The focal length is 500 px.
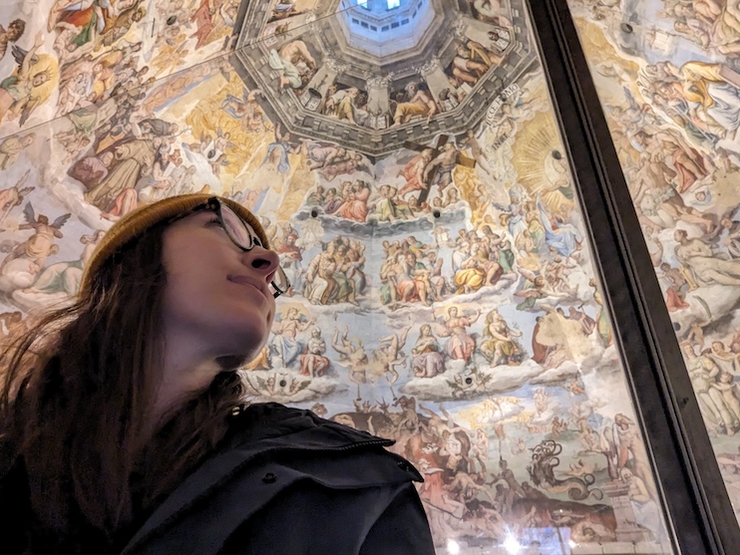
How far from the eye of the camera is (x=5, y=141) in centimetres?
526

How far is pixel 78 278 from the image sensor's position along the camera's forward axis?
6.35 meters

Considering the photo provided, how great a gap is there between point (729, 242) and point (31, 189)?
7.29 meters

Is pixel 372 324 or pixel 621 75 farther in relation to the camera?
pixel 372 324

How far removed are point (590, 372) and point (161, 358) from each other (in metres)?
5.84

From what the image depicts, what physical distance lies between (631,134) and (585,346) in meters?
2.87

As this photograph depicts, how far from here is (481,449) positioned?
6642mm

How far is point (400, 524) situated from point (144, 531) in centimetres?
52

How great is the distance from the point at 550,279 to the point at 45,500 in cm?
697

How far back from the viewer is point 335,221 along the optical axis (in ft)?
28.5

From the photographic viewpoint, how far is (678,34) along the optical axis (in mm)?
4850

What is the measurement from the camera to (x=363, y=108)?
872 cm

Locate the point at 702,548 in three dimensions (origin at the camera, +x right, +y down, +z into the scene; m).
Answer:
(1.36, 1.11, 2.07)

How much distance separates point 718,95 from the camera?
4740mm

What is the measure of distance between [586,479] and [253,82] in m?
7.00

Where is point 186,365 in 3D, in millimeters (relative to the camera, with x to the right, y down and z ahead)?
(-544, 261, 1483)

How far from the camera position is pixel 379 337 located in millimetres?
8108

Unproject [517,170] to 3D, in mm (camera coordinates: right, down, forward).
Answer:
(2229, -1616, 7691)

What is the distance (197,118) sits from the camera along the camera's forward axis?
24.5ft

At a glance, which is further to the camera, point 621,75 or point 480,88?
point 480,88

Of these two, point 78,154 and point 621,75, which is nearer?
point 621,75

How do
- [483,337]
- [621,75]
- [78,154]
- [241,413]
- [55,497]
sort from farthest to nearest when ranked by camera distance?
[483,337] > [78,154] > [621,75] > [241,413] > [55,497]

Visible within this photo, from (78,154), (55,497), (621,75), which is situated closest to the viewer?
(55,497)
